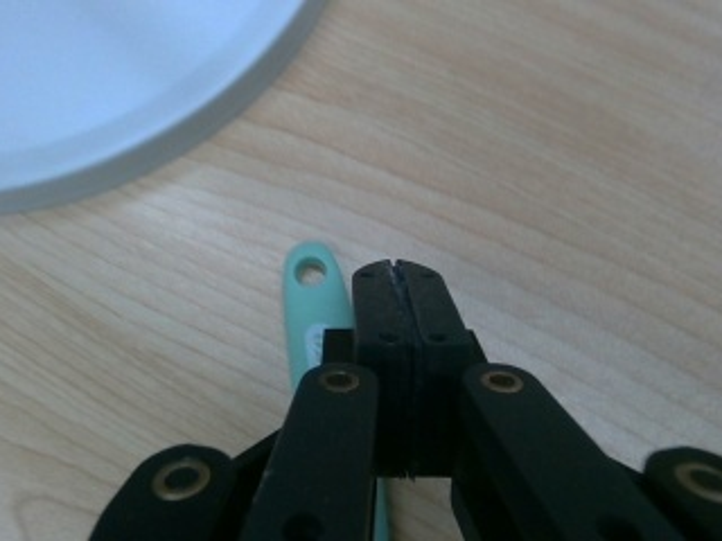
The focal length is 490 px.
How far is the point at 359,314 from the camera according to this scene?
3.29 inches

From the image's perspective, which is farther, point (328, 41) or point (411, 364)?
point (328, 41)

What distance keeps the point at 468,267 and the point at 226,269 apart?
2.51 inches

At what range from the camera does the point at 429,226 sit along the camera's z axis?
13.2cm

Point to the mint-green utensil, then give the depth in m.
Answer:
[310, 307], 0.119 m

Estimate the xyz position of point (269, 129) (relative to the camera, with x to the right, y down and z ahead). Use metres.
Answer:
(-0.027, -0.041, 0.144)

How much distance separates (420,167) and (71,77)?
10.5cm

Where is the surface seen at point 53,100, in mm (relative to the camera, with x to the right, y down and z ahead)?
(-89, -49, 139)

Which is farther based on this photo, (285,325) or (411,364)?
(285,325)

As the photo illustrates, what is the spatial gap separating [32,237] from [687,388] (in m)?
0.175

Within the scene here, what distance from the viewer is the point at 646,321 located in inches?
4.79

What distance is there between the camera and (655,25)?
0.149 metres

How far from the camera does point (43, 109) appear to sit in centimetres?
13.8

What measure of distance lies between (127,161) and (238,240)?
0.038 m

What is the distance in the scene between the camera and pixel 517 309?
124mm

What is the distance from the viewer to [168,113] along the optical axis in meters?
0.134

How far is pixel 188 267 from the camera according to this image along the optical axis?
0.131m

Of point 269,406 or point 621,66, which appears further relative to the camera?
point 621,66
